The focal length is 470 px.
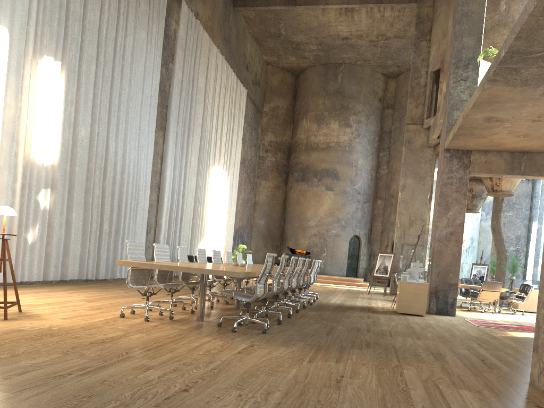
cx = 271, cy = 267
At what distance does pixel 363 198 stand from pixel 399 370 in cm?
2160

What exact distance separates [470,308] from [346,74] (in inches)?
635

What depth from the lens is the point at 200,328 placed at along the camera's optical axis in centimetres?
584

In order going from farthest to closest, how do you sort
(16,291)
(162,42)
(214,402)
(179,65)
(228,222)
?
(228,222)
(179,65)
(162,42)
(16,291)
(214,402)

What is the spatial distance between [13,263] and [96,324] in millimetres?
4152

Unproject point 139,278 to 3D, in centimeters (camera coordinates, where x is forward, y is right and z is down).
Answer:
(638, -180, 16)

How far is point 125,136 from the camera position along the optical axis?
11.9 m

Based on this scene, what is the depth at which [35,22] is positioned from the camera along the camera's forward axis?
28.2ft

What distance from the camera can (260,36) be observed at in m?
22.5

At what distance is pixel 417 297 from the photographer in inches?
397

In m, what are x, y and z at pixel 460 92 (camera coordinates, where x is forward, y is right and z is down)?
(10.77, 4.36, -4.02)

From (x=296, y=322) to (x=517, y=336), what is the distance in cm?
402

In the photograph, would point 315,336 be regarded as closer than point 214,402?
No

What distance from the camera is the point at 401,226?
1776 centimetres

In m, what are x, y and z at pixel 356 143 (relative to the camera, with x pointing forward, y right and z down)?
(24.81, 4.50, -6.59)

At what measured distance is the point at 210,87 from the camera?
56.7 ft

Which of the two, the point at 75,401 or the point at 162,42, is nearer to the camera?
the point at 75,401

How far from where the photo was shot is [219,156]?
62.3ft

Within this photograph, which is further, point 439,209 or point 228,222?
point 228,222

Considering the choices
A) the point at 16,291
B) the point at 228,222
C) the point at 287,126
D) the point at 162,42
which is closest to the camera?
the point at 16,291

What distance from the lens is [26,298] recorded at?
23.4 ft

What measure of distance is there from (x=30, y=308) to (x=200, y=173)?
452 inches

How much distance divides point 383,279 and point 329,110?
12270 mm
